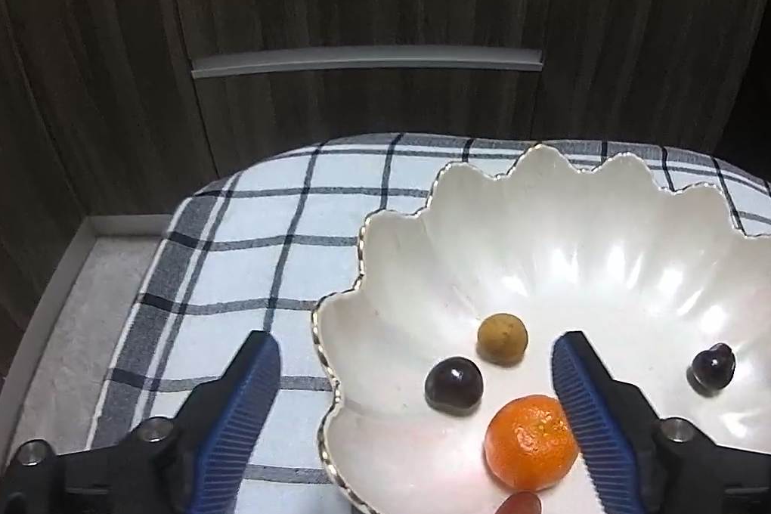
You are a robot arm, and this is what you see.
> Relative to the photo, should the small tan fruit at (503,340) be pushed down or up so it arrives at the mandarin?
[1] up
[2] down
[2]
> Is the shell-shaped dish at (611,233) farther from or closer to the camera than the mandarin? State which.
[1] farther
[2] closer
[1]
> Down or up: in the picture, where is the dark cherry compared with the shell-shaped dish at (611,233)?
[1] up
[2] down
[2]
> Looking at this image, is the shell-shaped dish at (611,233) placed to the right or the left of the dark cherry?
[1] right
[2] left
[1]
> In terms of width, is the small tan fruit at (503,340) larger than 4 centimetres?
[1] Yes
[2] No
[2]
